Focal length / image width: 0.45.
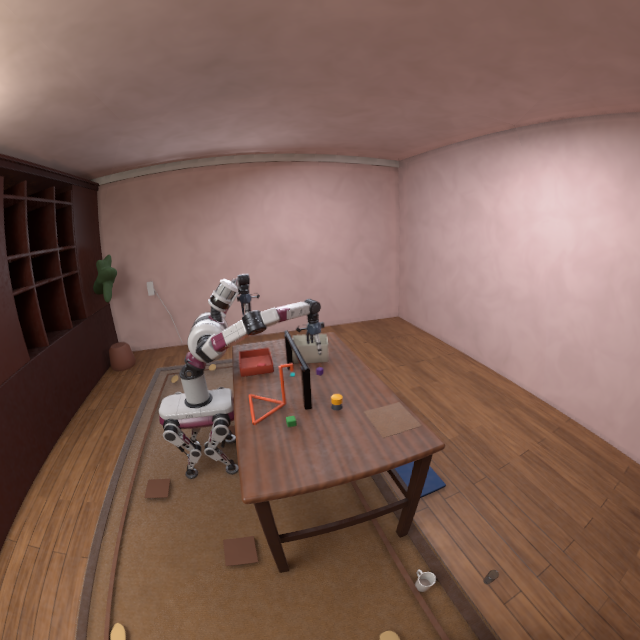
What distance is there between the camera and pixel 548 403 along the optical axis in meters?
2.19

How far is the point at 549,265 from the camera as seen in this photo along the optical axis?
209.0cm

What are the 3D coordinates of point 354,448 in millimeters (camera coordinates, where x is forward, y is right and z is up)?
(1035, 134, -497)

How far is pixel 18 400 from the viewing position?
1.37m

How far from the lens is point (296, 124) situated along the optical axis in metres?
2.55

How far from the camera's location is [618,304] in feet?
4.67

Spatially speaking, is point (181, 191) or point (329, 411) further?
point (181, 191)

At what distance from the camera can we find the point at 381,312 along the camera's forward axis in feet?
16.32

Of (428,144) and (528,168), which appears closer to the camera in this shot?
(528,168)

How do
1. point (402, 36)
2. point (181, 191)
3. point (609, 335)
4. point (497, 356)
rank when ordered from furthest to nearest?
point (181, 191) → point (497, 356) → point (609, 335) → point (402, 36)

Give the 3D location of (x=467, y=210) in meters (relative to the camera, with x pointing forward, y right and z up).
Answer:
(3.042, 1.808, 1.342)

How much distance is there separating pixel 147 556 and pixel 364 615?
3.945 feet

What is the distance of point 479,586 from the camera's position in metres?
0.85

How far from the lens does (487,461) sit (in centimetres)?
171.4

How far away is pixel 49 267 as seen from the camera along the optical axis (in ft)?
7.19

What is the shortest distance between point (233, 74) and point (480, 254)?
308.2 cm

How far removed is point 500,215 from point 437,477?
266.0 cm

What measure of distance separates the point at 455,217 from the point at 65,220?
4.96m

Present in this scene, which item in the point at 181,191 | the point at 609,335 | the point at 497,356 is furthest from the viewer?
the point at 181,191

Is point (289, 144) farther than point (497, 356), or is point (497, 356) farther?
point (289, 144)

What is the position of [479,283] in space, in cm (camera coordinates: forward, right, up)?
(307.9, 191.4, 43.8)

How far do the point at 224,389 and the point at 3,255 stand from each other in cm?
229.0

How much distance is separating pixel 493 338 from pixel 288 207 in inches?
129.70
